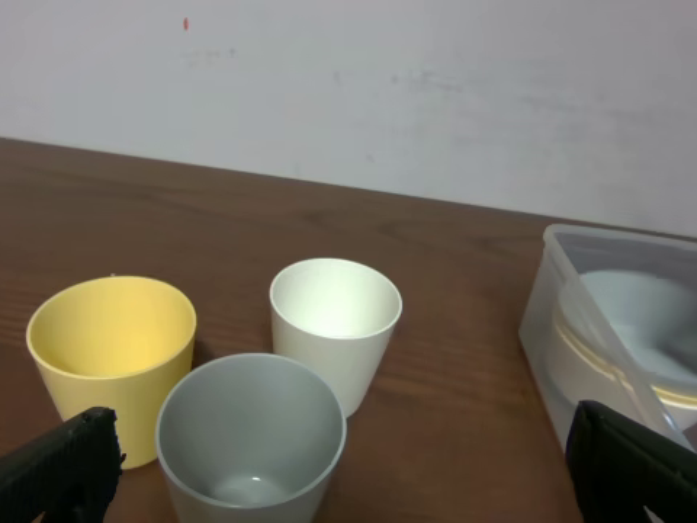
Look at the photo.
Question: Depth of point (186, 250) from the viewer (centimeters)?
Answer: Roughly 44 cm.

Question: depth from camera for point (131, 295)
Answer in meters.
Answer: Around 0.26 m.

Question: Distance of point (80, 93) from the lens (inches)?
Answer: Its depth is about 22 in.

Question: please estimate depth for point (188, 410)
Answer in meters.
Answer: 0.21 m, roughly.

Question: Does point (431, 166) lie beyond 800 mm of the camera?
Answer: no

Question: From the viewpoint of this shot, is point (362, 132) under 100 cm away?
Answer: yes

